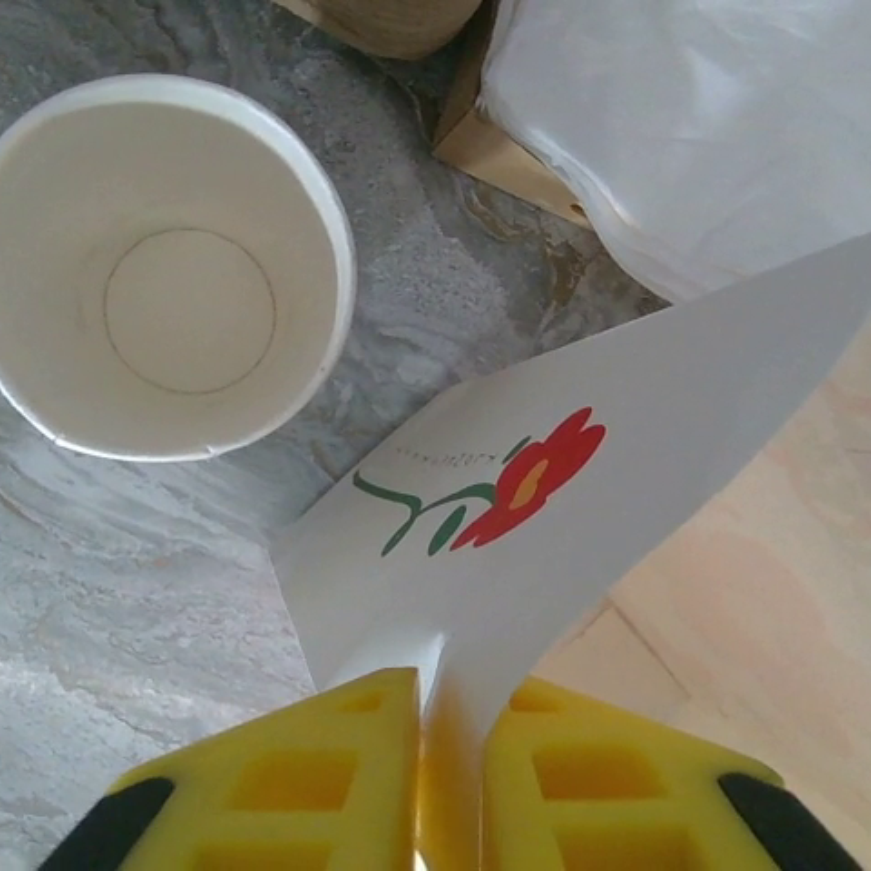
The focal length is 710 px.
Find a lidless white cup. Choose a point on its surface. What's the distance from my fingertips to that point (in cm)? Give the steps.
Where the fingertips would meet: at (441, 704), depth ≈ 9.3 cm
Lidless white cup: at (155, 253), depth ≈ 25.8 cm
Ahead = object depth − fingertip depth = 25.8 − 9.3 = 16.5 cm
Right of the fingertips ≈ -10.2 cm
Down from the fingertips ≈ -10.2 cm
Straight-line distance = √(ahead² + right² + down²) = √(16.5² + (-10.2)² + (-10.2)²) = 21.9 cm
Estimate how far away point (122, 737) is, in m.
0.32
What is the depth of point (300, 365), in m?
0.19
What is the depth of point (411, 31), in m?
0.26
